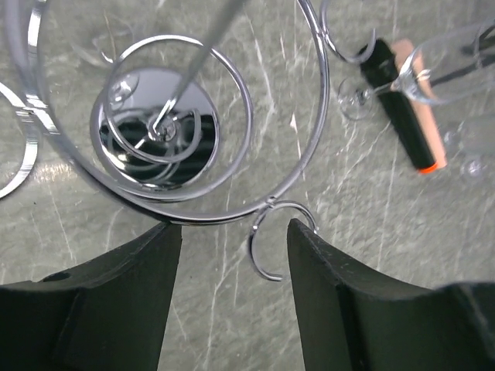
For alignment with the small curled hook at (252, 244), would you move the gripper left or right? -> Right
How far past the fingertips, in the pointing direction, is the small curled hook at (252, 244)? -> About 4.9 inches
